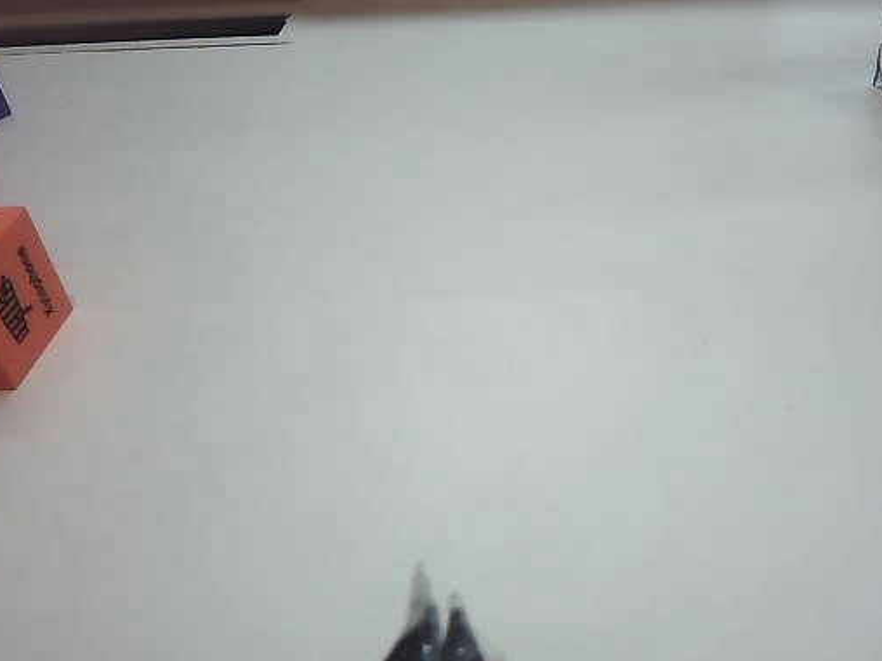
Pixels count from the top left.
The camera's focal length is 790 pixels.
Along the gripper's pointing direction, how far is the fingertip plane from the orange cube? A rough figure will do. 189 mm
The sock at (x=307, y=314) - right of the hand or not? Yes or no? I don't see the sock anywhere in the frame.
